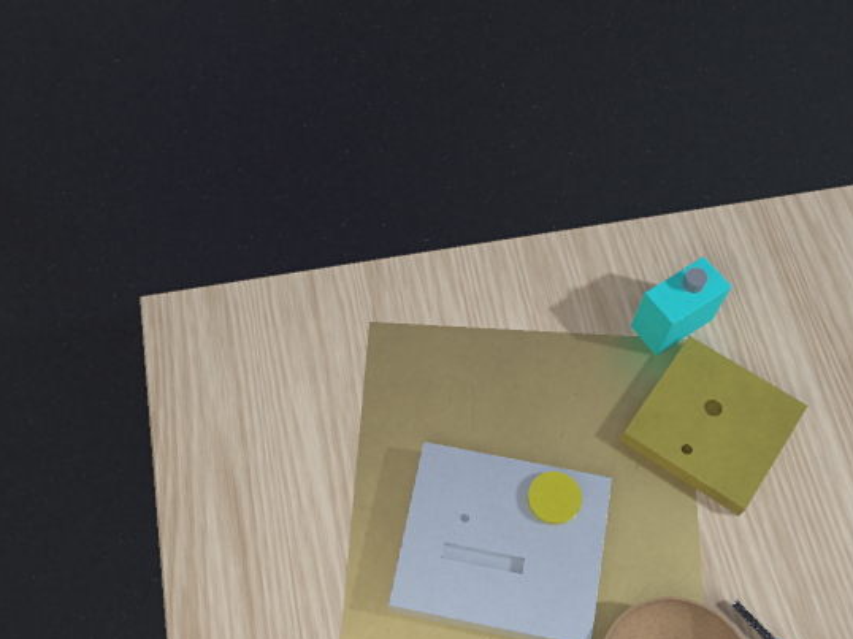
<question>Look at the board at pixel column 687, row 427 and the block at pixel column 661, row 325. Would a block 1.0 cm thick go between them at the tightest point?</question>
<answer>nope</answer>
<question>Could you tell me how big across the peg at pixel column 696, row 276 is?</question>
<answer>1.8 cm</answer>
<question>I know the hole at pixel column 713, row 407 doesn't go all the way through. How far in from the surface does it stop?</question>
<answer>1.0 cm</answer>
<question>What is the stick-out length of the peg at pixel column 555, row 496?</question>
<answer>0.7 cm</answer>
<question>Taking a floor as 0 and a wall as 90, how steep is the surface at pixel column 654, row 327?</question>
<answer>90 degrees</answer>
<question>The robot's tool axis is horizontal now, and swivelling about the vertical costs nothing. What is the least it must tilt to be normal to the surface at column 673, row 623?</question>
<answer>51 degrees</answer>
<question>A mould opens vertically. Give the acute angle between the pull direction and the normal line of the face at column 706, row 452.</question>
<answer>0 degrees</answer>
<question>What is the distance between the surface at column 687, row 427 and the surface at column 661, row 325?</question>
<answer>8.7 cm</answer>
